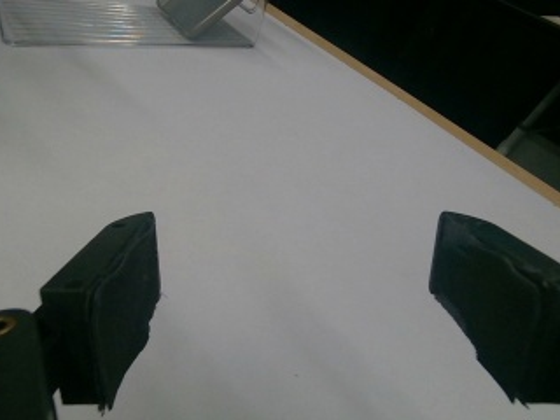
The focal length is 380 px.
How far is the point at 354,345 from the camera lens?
7.55 inches

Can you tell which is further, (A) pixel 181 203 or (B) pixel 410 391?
(A) pixel 181 203

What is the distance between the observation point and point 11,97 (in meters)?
0.242

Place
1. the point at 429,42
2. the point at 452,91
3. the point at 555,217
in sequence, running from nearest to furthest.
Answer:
the point at 555,217 → the point at 429,42 → the point at 452,91

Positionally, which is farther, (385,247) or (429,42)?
(429,42)

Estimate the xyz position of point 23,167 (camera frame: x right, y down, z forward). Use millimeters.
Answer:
(-143, -24, 204)

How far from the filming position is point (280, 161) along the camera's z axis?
0.941 feet

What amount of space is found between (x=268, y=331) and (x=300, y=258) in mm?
53

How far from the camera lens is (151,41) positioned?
0.360 meters

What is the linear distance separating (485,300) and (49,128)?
252mm

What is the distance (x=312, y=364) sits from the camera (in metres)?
0.177

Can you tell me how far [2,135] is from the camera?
215 mm

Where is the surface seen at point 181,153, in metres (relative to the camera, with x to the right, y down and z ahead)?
(-0.068, -0.039, 0.256)

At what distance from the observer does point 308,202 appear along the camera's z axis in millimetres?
263

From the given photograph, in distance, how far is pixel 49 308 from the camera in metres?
0.061

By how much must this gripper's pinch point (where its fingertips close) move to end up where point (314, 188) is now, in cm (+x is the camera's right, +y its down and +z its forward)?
(2.1, -2.2, 16.5)

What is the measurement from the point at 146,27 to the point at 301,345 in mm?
348

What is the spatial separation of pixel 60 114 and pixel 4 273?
128 mm

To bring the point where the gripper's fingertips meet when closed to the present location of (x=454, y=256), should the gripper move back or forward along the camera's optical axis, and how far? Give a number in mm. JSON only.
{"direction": "back", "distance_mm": 25}

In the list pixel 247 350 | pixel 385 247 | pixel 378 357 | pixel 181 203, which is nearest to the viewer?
pixel 247 350

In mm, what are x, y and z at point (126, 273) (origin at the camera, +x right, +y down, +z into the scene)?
(-30, 12, 73)

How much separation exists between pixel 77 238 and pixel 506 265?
180 millimetres

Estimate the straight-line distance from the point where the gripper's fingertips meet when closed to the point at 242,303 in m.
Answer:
0.088

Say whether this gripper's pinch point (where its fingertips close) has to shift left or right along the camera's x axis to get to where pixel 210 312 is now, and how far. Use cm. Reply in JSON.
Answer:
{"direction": "left", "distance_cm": 3.6}

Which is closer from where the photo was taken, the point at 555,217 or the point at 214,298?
the point at 214,298

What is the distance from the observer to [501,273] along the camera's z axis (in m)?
0.074

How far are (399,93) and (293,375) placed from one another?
0.473m
